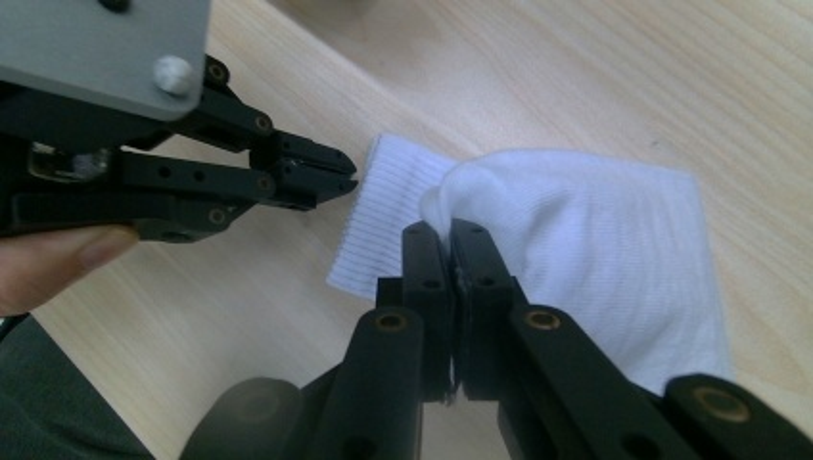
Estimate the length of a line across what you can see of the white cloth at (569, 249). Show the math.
Actual size ≈ 15.4 cm
Edge pixels: (364, 182), (719, 299)
Size in pixels = √((719 − 364)² + (299 − 182)²) = 374 px
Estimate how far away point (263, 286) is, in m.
0.212
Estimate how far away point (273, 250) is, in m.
0.211
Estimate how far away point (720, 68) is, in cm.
17.3
